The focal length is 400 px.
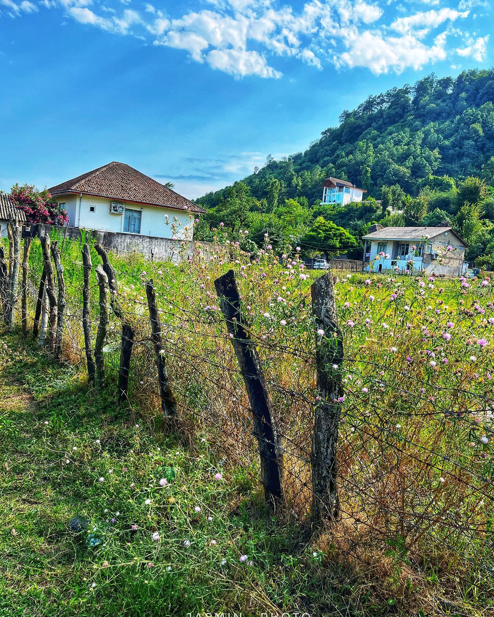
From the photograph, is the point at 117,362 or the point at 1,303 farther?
the point at 1,303

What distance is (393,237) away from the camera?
40595 millimetres

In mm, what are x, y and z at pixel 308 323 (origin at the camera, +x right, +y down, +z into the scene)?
(324, 78, 2112)

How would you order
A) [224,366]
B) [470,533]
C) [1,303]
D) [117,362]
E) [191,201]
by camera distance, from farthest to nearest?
[191,201] > [1,303] > [117,362] > [224,366] > [470,533]

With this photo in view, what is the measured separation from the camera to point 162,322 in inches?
146

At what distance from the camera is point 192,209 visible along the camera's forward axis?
24.2m

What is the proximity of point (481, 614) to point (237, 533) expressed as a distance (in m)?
1.17

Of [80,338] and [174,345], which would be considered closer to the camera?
[174,345]

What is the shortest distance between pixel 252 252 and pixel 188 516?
290cm

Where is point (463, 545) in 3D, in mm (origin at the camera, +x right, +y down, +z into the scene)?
(1033, 1131, 1909)

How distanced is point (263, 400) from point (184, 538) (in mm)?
849

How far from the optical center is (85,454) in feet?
10.1

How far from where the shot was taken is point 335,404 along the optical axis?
203cm

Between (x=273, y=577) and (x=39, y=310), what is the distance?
16.1 ft

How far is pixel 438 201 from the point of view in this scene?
2444 inches

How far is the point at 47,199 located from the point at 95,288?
20.2 metres

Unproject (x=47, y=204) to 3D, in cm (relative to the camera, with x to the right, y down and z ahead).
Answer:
(-1166, -610, 2326)

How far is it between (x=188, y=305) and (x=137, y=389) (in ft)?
3.18

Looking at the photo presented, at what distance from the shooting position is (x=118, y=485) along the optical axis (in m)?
2.64

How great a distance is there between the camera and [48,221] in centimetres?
2279

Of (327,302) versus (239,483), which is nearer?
(327,302)

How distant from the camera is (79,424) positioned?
11.7 ft

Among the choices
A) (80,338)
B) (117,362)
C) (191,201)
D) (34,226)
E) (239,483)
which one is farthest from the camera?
(191,201)
